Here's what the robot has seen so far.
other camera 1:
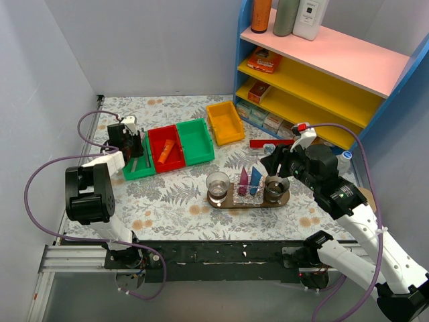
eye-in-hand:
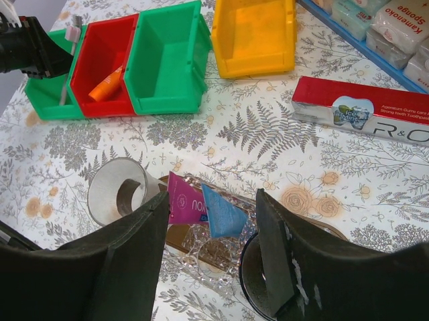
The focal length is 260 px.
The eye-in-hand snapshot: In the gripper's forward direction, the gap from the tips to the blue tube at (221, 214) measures 3.4 cm.
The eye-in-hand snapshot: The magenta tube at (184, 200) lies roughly 10.5 cm from the fingertips.
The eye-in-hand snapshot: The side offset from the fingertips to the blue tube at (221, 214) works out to 0.7 cm to the right.
